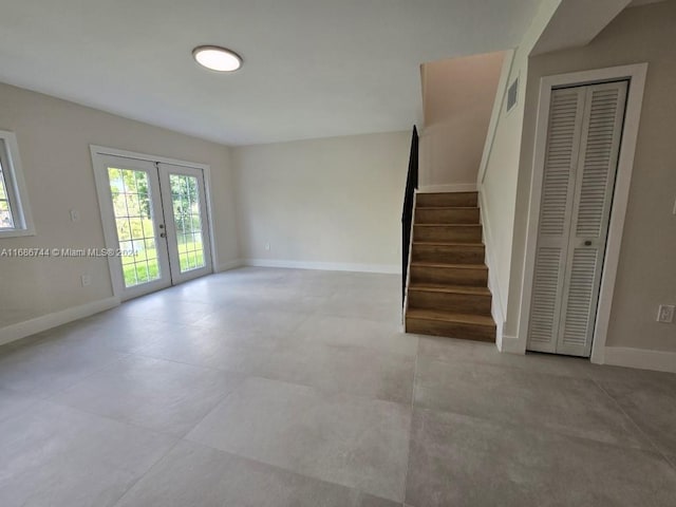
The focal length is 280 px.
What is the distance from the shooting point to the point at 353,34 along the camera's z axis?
6.57ft

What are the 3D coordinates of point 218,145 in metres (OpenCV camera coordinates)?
(-2.28, -2.06, 5.35)

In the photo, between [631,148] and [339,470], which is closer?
[339,470]

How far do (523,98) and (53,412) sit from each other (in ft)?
12.6

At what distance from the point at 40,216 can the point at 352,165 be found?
4098 mm

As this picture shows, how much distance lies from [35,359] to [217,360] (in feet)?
5.17

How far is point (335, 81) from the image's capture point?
108 inches

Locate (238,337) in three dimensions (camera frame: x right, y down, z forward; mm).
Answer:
(-977, 822, 2752)

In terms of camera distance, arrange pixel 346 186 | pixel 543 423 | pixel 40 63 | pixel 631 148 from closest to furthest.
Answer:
pixel 543 423, pixel 631 148, pixel 40 63, pixel 346 186

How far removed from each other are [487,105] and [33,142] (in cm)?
558

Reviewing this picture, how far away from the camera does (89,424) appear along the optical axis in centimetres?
168

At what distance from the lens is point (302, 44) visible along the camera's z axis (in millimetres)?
2121

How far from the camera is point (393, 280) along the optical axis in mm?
4621

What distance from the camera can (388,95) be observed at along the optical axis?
10.2 feet

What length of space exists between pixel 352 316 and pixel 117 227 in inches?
129

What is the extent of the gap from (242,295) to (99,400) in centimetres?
220

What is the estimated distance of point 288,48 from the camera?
7.07ft

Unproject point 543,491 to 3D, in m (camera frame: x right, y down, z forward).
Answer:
(0.90, 1.04, 1.23)

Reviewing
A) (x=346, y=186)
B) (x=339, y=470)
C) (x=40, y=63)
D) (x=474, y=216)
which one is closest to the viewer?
(x=339, y=470)

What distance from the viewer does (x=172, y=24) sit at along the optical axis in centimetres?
186

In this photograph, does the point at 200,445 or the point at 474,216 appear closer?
the point at 200,445

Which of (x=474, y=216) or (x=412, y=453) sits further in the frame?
(x=474, y=216)

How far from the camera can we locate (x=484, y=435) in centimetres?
153
